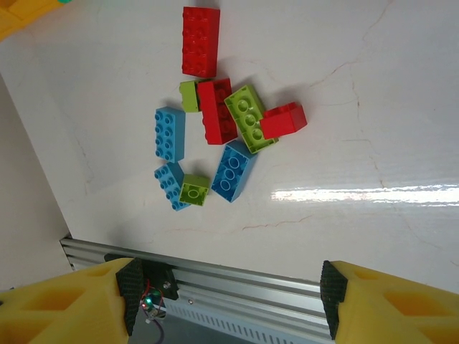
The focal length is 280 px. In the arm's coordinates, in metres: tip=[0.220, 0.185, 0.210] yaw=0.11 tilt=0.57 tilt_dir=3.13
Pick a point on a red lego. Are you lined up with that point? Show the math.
Red lego: pixel (201, 21)
Spot straight below the gripper: (351, 136)
Error right in the picture ≈ -0.147 m
Error up in the picture ≈ 0.095 m
Picture right, in the arm's axes = (cos(yaw), sin(yaw)) = (cos(0.11), sin(0.11)) = (0.994, 0.110)
Picture up, in the arm's axes = (-sin(yaw), cos(yaw)) = (-0.110, 0.994)
Move = error right * picture right + error up * picture up = -0.147 * (0.994, 0.110) + 0.095 * (-0.110, 0.994) = (-0.157, 0.078) m
Goal = tip + move = (0.220, 0.185) + (-0.157, 0.078) = (0.063, 0.263) m
Distance to move = sqrt((-0.157)^2 + 0.078^2) = 0.175 m
Lined up (within 0.02 m)? 0.175 >= 0.02, so no
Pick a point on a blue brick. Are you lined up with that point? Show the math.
Blue brick: pixel (169, 128)
Spot straight below the gripper: (351, 136)
Error right in the picture ≈ -0.202 m
Error up in the picture ≈ -0.017 m (measured in the arm's xy plane; from this camera angle, the point appears above the landing spot)
Picture right, in the arm's axes = (cos(yaw), sin(yaw)) = (cos(0.11), sin(0.11)) = (0.994, 0.110)
Picture up, in the arm's axes = (-sin(yaw), cos(yaw)) = (-0.110, 0.994)
Move = error right * picture right + error up * picture up = -0.202 * (0.994, 0.110) + (-0.017) * (-0.110, 0.994) = (-0.199, -0.039) m
Goal = tip + move = (0.220, 0.185) + (-0.199, -0.039) = (0.021, 0.146) m
Distance to move = sqrt((-0.199)^2 + (-0.039)^2) = 0.203 m
Lined up (within 0.02 m)? 0.203 >= 0.02, so no
